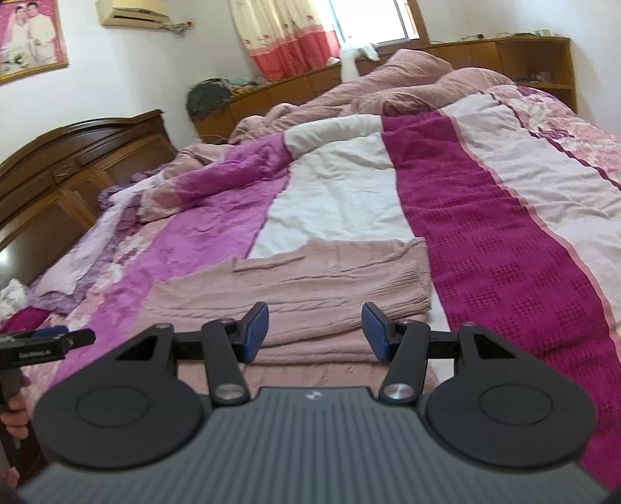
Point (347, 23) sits 227.7 centimeters from the camera.
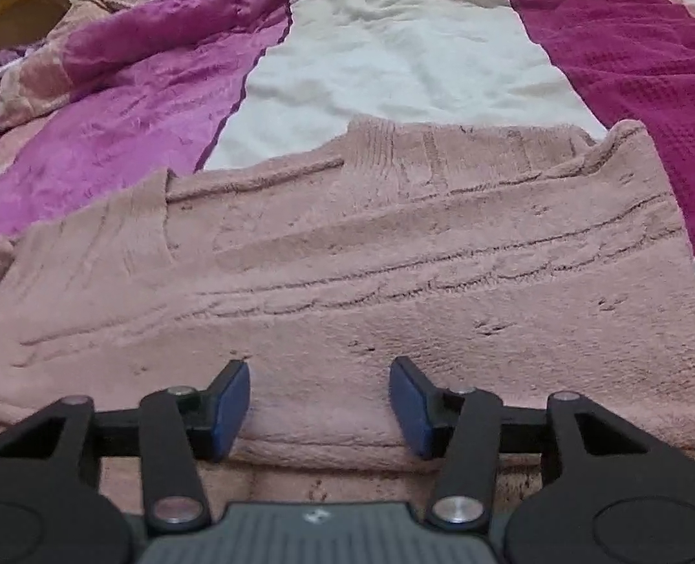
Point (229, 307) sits 20.7 centimeters from the camera.
